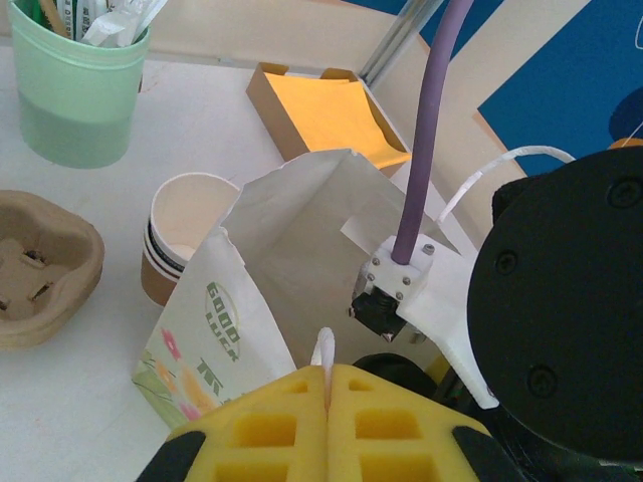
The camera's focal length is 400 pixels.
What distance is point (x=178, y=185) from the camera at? ~12.9in
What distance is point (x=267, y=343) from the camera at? ~6.0in
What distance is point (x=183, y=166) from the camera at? ~19.6in
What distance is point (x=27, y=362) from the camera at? ~12.5in
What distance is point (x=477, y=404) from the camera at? ~6.1in
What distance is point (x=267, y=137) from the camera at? ~23.8in
